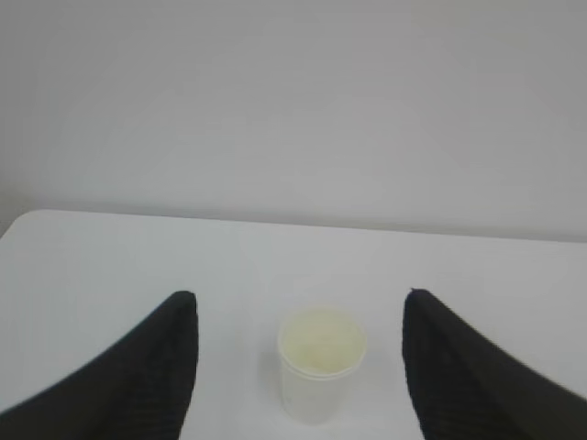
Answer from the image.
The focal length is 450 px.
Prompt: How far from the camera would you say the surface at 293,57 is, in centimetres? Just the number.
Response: 51

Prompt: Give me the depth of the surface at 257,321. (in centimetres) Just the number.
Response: 49

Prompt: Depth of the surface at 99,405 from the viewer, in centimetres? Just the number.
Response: 7

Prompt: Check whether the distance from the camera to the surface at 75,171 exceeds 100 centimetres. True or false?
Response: False

